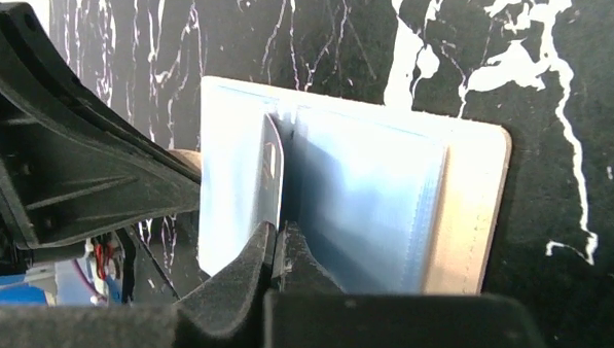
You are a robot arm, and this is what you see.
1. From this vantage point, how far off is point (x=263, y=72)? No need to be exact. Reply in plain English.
Point (x=263, y=72) appears at a camera distance of 19 centimeters.
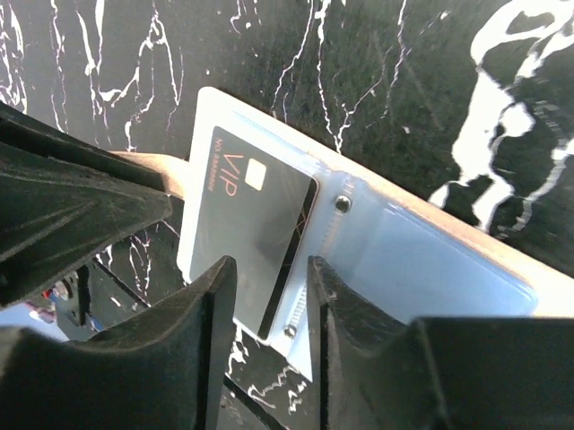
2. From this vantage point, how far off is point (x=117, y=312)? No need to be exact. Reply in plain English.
Point (x=117, y=312) appears at a camera distance of 30 centimeters.
